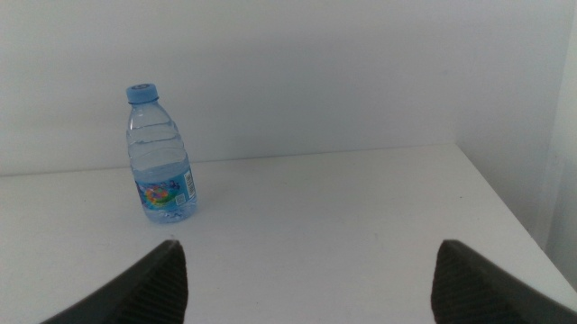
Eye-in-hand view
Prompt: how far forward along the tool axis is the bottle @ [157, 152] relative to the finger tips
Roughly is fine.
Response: 14 in

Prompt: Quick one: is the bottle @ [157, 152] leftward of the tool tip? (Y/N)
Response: Y

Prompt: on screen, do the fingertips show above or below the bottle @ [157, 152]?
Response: below

